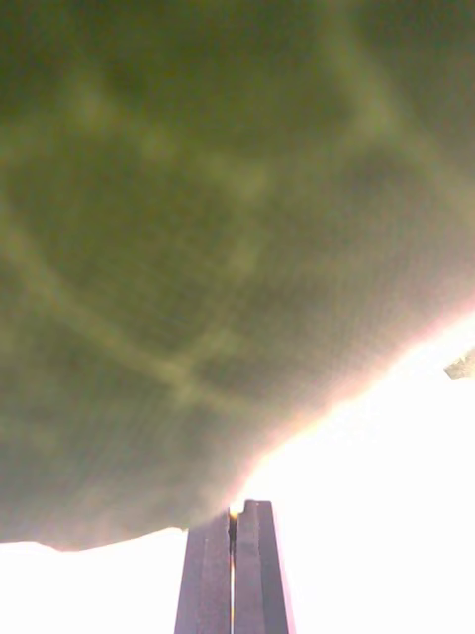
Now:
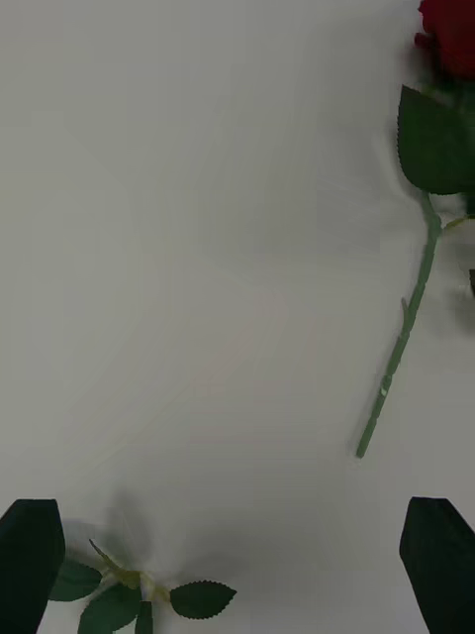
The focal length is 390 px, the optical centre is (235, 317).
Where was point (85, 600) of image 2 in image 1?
out of view
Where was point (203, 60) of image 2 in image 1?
out of view
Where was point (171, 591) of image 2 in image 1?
out of view
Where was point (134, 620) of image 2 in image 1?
out of view
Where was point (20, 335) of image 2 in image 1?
out of view
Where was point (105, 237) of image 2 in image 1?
out of view
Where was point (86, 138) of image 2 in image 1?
out of view
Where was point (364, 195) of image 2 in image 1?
out of view
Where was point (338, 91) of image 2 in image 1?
out of view
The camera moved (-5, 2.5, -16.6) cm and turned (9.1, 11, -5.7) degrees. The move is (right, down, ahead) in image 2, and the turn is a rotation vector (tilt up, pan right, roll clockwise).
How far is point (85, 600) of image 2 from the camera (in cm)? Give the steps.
In image 1: out of view, so can't triangulate
Depth by eye ≈ 27.0 cm
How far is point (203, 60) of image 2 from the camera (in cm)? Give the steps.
In image 1: out of view, so can't triangulate
Depth by eye ≈ 22.8 cm
